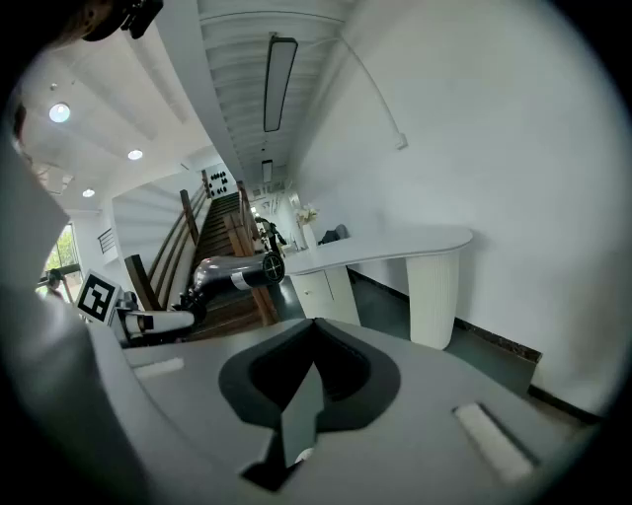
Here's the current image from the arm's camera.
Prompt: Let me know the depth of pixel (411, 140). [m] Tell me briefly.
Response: In camera coordinates, pixel (411, 140) has a depth of 0.718 metres.

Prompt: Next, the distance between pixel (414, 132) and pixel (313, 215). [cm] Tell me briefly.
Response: From pixel (414, 132) to pixel (313, 215) it is 88.3 centimetres.

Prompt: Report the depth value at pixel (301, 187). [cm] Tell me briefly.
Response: The distance from the camera to pixel (301, 187) is 307.9 centimetres.

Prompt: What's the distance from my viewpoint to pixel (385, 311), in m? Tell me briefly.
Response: The distance from the camera to pixel (385, 311) is 1.310 metres.

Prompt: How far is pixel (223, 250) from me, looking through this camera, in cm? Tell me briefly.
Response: Pixel (223, 250) appears at a camera distance of 272.9 centimetres.

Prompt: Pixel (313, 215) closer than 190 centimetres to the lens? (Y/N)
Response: Y.

